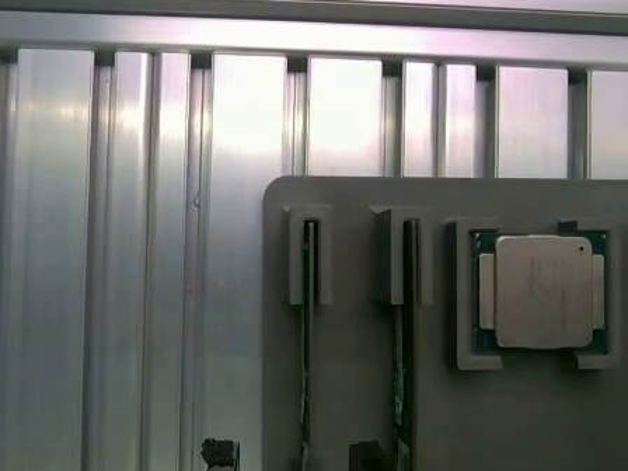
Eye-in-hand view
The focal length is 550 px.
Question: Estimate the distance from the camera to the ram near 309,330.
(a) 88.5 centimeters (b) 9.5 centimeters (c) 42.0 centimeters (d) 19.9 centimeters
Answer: (d) 19.9 centimeters

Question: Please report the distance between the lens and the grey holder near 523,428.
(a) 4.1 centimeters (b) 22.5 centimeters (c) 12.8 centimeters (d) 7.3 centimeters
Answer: (b) 22.5 centimeters

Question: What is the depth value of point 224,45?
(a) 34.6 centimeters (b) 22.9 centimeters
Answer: (b) 22.9 centimeters

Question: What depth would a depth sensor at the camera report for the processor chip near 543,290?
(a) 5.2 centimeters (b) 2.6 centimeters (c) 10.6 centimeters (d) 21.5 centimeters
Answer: (d) 21.5 centimeters

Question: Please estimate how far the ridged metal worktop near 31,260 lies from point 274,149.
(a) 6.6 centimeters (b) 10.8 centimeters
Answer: (b) 10.8 centimeters

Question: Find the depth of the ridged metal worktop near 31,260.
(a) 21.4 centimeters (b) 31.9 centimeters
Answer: (a) 21.4 centimeters

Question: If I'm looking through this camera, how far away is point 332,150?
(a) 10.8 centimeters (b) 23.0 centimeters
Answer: (b) 23.0 centimeters

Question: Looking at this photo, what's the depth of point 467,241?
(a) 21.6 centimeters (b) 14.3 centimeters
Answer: (a) 21.6 centimeters

